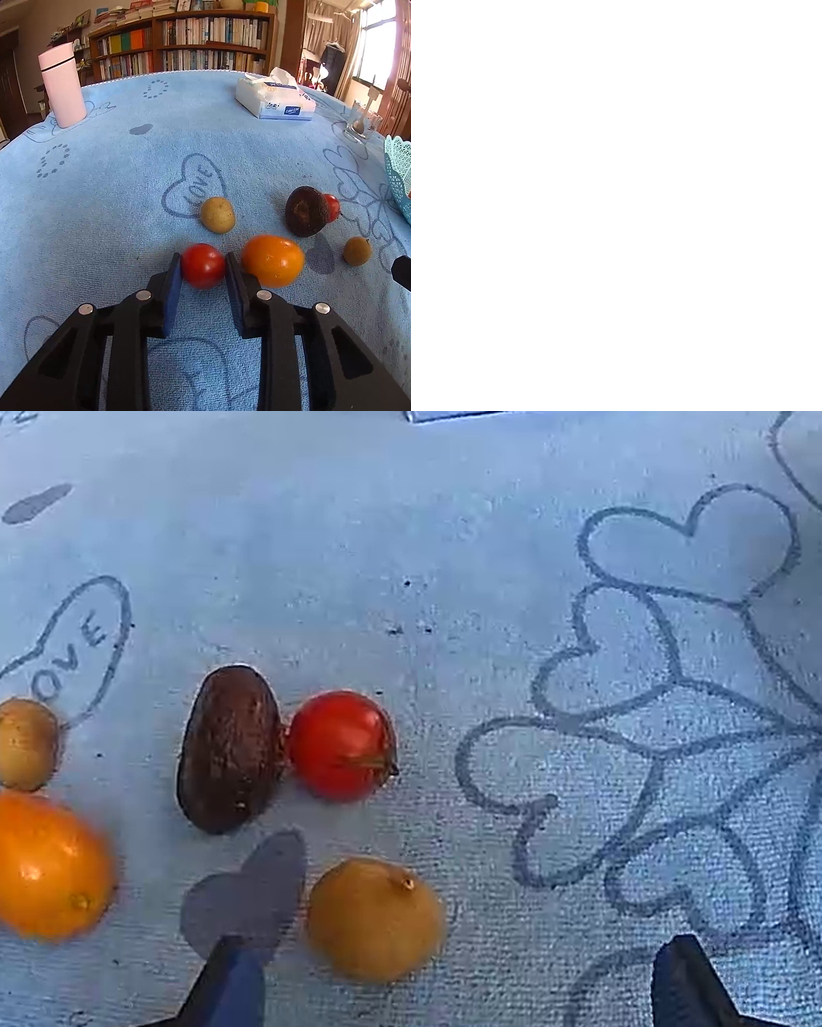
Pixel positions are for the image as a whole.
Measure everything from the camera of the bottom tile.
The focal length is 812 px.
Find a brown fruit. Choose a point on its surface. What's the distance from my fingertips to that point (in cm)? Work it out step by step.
Where the fingertips would meet: at (456, 972), depth ≈ 12.9 cm
Brown fruit: at (374, 917), depth ≈ 15.8 cm
Ahead = object depth - fingertip depth = 15.8 - 12.9 = 2.9 cm
Right of the fingertips ≈ -1.6 cm
Down from the fingertips ≈ -0.3 cm
Total distance = √(ahead² + right² + down²) = √(2.9² + (-1.6)² + (-0.3)²) = 3.3 cm
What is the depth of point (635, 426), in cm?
30.3
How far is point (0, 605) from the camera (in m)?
0.28
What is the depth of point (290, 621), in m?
0.25
